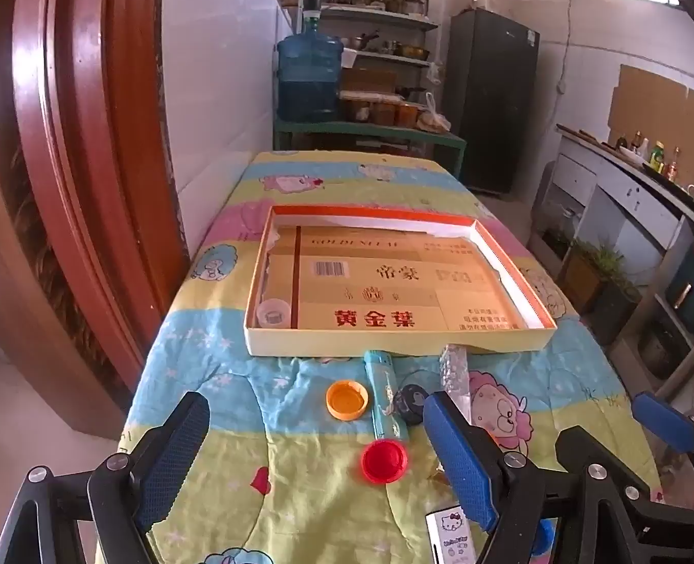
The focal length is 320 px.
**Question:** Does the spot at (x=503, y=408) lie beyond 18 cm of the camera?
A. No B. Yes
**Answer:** B

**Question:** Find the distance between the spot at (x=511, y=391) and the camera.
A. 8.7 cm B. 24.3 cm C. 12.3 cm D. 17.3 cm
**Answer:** B

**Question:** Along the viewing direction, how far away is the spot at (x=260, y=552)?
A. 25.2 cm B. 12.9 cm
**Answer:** B

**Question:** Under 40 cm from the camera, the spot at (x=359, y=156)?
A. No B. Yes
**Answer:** A

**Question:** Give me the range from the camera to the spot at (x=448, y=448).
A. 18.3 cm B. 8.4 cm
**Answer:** B

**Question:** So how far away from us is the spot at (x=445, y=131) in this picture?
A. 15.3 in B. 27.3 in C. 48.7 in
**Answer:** C

